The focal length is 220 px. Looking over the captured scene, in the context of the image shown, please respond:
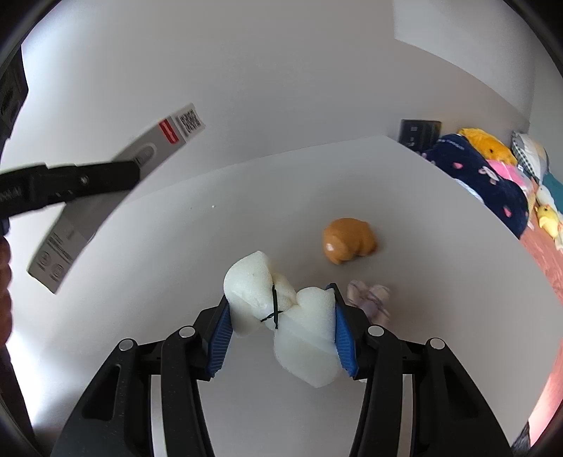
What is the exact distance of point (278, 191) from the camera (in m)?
0.261

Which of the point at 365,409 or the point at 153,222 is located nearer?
the point at 365,409

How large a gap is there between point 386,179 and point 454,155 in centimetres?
26.0

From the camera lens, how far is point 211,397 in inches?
4.46

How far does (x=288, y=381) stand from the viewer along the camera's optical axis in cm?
12.1

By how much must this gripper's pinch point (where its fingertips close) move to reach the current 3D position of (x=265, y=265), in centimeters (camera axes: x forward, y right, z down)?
(-2.2, -0.9, -2.2)

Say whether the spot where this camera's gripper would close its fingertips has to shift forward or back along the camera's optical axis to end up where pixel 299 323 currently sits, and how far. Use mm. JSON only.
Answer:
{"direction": "back", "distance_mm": 35}

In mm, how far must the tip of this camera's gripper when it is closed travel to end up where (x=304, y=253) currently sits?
70

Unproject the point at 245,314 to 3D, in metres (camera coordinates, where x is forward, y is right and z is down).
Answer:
(0.099, -0.018, 0.038)

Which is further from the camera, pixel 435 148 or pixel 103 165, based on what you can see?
pixel 435 148

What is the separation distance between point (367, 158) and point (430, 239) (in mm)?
179

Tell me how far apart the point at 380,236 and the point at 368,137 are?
0.891ft

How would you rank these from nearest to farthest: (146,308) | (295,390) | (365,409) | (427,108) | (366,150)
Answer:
1. (365,409)
2. (295,390)
3. (146,308)
4. (366,150)
5. (427,108)

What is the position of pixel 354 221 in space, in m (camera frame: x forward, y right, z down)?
(0.176, 0.061, -0.013)

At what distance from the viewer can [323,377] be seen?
8.9 centimetres

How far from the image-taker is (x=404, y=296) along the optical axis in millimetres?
154

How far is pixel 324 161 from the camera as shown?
1.007 ft

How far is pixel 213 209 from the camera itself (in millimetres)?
248

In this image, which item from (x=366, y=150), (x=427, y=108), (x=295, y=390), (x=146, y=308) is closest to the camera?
(x=295, y=390)

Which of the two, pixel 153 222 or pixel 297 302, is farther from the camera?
pixel 153 222

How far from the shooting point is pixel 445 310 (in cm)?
13.7

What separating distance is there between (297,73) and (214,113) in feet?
0.441

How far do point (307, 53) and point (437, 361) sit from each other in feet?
1.182

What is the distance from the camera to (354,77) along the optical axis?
10.88 inches

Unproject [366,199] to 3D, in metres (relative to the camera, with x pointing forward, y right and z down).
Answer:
(0.240, 0.100, -0.045)

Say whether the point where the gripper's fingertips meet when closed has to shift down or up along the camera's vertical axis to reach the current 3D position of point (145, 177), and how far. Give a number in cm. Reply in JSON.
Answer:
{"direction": "up", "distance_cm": 7.4}

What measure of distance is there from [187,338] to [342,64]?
0.388 m
